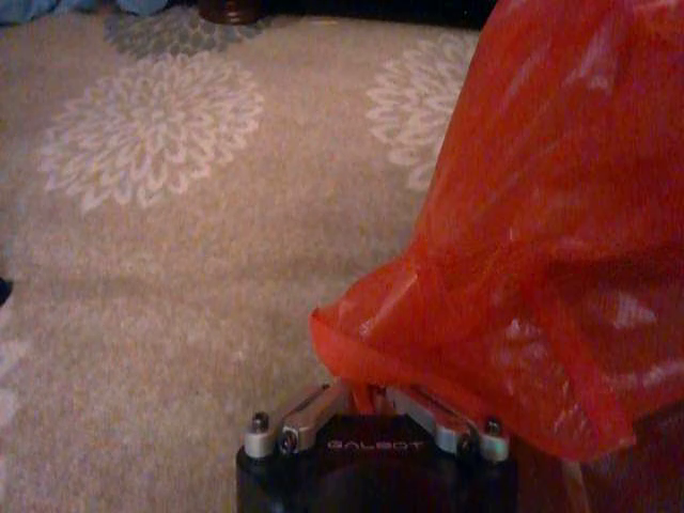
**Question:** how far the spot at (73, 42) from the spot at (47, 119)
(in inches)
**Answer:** ~8.3 inches

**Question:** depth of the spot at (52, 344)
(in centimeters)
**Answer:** 34.0 centimeters from the camera.

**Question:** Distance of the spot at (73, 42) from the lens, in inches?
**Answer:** The spot at (73, 42) sits about 26.2 inches away.

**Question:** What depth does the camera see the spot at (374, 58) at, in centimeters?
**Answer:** 63.8 centimeters, roughly.

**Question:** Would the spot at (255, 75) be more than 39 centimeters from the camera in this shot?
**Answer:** yep

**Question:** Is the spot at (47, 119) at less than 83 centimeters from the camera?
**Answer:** yep

